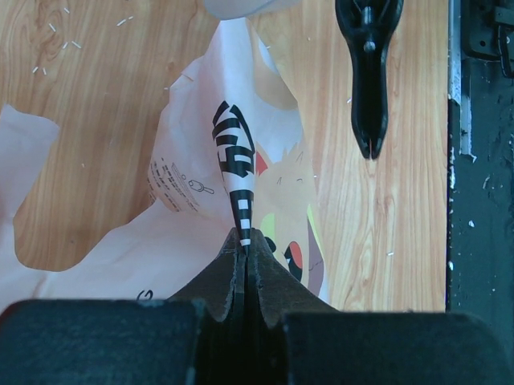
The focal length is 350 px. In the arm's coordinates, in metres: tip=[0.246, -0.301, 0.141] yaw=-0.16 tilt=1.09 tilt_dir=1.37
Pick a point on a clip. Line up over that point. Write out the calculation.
Clip: at (369, 80)
Going straight down, the gripper lands at: (246, 236)
Error right in the image ≈ 0.041 m
Error up in the image ≈ 0.054 m
Image right, in the arm's axes = (cos(yaw), sin(yaw)) = (cos(-0.16), sin(-0.16)) = (0.987, -0.159)
Image up, in the arm's axes = (-sin(yaw), cos(yaw)) = (0.159, 0.987)
Move = error right × image right + error up × image up = 0.041 × (0.987, -0.159) + 0.054 × (0.159, 0.987) = (0.049, 0.047) m
Target = tip + move = (0.246, -0.301) + (0.049, 0.047) = (0.295, -0.254) m
Length of the move = √(0.049² + 0.047²) = 0.068 m
Lined up already (within 0.02 m)? 0.068 ≥ 0.02, so no
